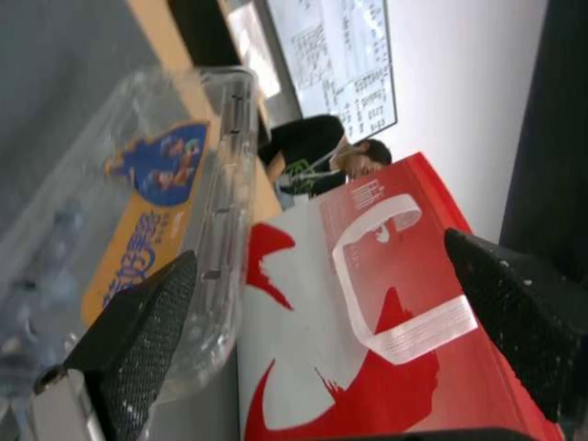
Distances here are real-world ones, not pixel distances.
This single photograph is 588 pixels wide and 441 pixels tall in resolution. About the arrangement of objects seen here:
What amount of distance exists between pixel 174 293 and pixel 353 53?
260.7 cm

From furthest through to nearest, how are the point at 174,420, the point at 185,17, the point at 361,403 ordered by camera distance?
the point at 185,17 → the point at 361,403 → the point at 174,420

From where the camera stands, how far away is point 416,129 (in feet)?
9.364

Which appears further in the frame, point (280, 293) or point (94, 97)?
point (280, 293)

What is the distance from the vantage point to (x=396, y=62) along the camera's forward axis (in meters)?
2.475

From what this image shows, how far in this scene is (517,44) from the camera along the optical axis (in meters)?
2.481

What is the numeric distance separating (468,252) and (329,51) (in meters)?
2.514

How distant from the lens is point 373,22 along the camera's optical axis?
2.296m

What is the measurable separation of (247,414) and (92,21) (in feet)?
1.051

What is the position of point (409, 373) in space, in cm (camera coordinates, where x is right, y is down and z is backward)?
(11.0, 10.1, -26.9)

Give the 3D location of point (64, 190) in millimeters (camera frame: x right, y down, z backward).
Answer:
(-142, -16, -189)

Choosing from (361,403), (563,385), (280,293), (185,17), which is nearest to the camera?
(563,385)

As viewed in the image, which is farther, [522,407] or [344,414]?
[344,414]

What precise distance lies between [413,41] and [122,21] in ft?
8.472

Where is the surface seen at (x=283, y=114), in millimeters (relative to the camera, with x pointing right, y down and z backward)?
(-51, -754, -2721)

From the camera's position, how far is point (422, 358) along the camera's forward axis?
268 mm

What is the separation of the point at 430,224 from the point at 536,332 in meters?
0.259

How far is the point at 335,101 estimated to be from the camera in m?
2.642

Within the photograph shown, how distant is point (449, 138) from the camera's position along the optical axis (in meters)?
2.934

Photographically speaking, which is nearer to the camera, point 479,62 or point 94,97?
point 94,97

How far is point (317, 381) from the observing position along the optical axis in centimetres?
29.9

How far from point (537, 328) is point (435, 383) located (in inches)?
8.43

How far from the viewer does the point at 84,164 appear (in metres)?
0.206
